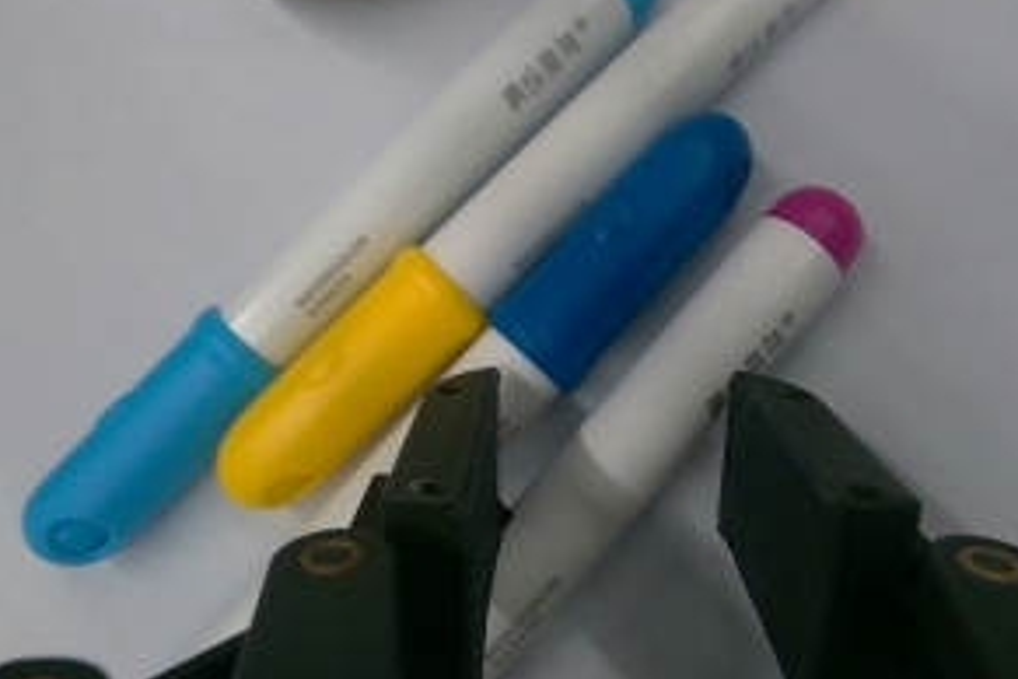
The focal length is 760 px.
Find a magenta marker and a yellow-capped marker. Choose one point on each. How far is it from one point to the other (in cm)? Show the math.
Magenta marker: at (690, 376), depth ≈ 10.5 cm
Yellow-capped marker: at (358, 365), depth ≈ 11.3 cm
Offset across the image ≈ 4.8 cm
Depth offset = 11.3 - 10.5 = 0.8 cm
Total distance = √(offset across the image² + depth offset²) = √(4.8² + 0.8²) = 4.9 cm
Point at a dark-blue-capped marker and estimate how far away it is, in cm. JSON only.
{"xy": [610, 253], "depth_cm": 11.0}
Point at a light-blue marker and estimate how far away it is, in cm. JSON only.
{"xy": [337, 253], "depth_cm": 11.8}
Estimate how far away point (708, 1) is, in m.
0.116
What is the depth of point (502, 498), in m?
0.119
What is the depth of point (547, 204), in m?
0.114
